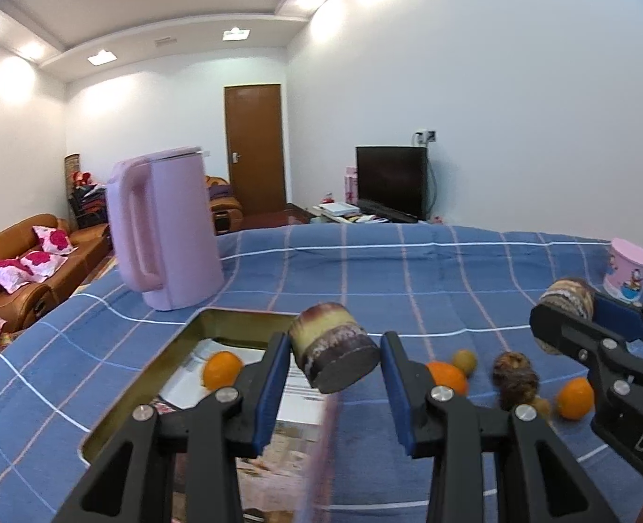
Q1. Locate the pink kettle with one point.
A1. (x=168, y=231)

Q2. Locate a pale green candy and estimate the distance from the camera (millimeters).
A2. not in frame

